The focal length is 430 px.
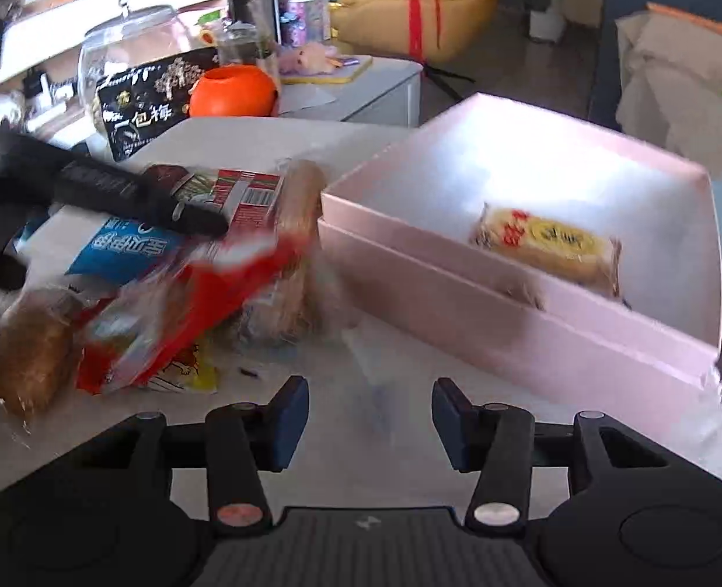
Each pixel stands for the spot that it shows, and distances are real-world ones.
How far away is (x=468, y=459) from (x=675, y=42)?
164.9cm

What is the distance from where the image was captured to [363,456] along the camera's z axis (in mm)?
179

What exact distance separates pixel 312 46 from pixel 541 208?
0.848 meters

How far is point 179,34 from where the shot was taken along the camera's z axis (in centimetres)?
67.4

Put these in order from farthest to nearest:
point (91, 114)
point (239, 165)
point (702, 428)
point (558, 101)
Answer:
point (558, 101), point (91, 114), point (239, 165), point (702, 428)

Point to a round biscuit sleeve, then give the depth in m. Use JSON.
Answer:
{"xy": [299, 200], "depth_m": 0.272}

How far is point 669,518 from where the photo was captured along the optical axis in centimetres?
4.6

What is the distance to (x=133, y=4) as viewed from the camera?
5.022 feet

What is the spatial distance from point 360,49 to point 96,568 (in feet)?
6.479

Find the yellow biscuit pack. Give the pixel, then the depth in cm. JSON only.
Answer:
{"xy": [550, 244], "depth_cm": 24.3}

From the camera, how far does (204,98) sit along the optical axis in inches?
23.94

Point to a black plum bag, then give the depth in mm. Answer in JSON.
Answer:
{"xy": [147, 104], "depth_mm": 664}

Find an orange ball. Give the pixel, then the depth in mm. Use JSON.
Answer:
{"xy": [232, 92], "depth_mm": 599}

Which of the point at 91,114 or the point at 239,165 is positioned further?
the point at 91,114

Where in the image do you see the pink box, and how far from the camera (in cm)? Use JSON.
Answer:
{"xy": [509, 311], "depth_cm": 17.6}

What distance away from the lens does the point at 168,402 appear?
200 millimetres

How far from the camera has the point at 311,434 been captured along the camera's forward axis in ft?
0.615

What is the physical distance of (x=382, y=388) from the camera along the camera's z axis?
0.204 m

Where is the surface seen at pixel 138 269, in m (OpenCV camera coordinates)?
(-0.145, -0.015, 0.258)

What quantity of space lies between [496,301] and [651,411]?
89mm

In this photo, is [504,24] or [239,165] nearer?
[239,165]

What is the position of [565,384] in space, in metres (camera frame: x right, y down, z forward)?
(0.093, 0.042, 0.179)

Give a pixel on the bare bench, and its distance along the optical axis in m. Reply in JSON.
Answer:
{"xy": [363, 358], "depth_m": 0.218}
